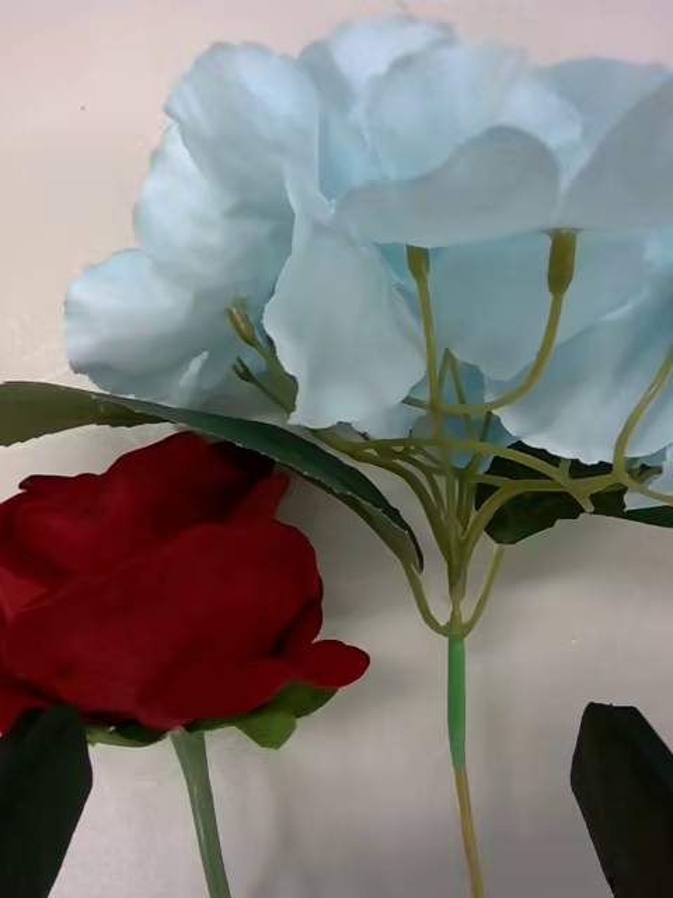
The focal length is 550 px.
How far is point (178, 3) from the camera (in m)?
0.18
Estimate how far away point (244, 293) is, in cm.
11.4
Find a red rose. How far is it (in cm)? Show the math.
Position in the image: (182, 578)
Edge pixels: (120, 459), (191, 720)
Size in the image = √((191 - 120)² + (720 - 459)²) = 270 px
Real size ≈ 5.4 cm
Depth = focal length · real size / size in the image = 550 · 5.4 / 270 = 11.0 cm
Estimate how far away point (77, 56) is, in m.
0.18
